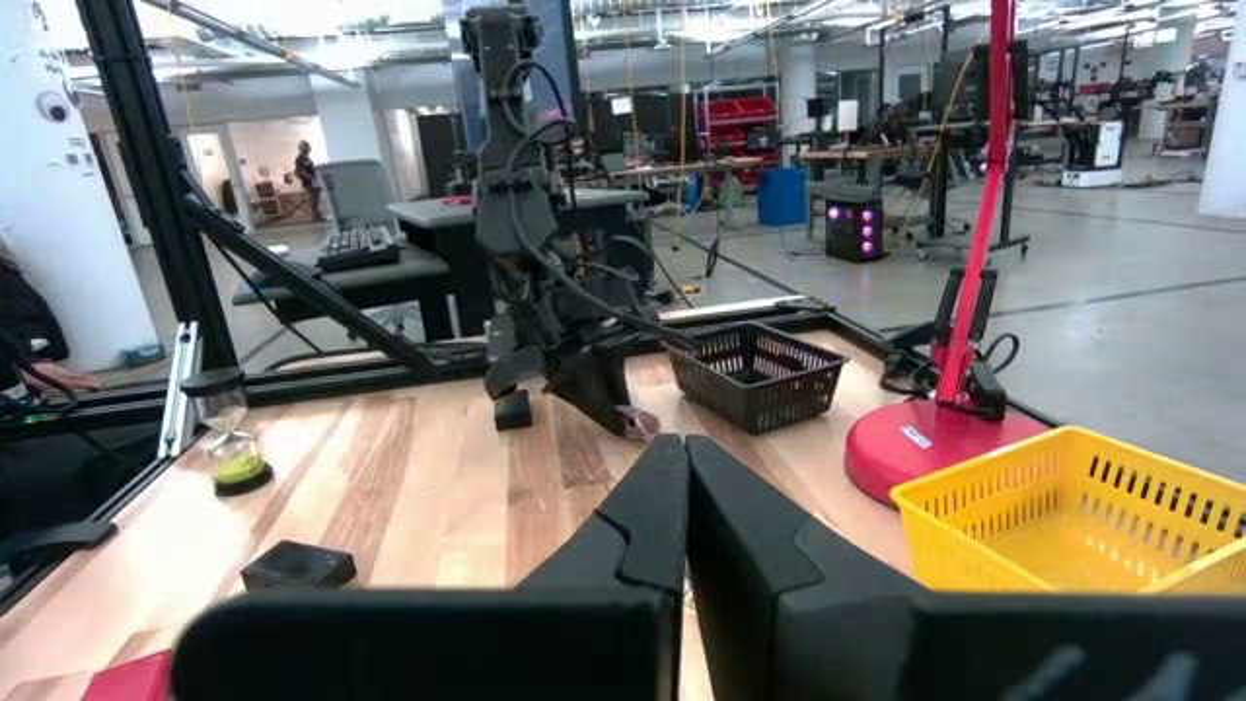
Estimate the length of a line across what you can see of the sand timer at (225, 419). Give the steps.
Actual size ≈ 10.6 cm
Opposite edges: (209, 370), (249, 490)
Apparent size = √((249 - 209)² + (490 - 370)²) = 126 px
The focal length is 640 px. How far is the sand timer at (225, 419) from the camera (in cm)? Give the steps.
Distance = focal length × actual size / apparent size = 640 × 10.6 / 126 = 53.8 cm
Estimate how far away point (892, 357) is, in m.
0.64
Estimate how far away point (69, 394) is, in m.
0.74
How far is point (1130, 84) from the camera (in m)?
4.64
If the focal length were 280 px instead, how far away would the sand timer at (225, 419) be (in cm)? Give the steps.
Distance = focal length × actual size / apparent size = 280 × 10.6 / 126 = 23.6 cm
